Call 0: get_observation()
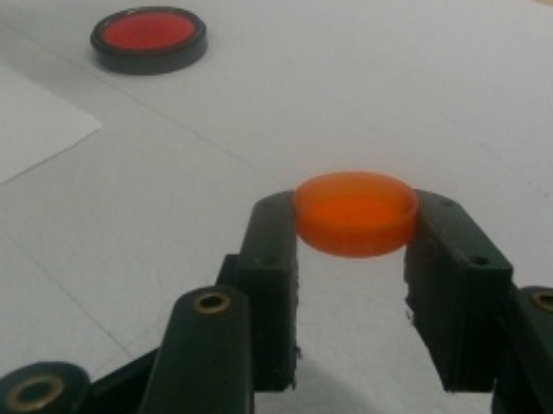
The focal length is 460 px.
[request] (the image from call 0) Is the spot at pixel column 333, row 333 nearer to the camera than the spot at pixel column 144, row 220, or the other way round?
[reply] the spot at pixel column 333, row 333
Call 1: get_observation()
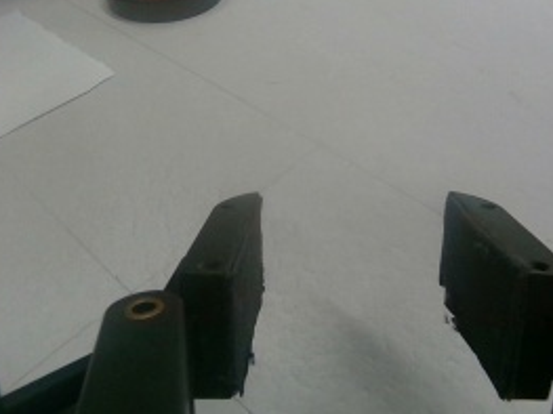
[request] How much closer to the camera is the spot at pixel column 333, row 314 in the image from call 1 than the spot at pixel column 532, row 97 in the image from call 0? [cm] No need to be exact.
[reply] 11cm
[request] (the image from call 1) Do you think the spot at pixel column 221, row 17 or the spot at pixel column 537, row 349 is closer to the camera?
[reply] the spot at pixel column 537, row 349
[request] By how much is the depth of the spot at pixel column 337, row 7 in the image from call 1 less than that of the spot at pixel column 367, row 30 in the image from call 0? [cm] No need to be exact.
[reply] 5cm
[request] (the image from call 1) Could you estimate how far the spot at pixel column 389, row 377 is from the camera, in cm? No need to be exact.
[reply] approximately 12cm
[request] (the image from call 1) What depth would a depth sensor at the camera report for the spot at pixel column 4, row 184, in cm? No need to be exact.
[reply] approximately 18cm
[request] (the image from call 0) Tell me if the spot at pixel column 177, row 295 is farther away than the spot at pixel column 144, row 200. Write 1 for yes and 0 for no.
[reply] 0
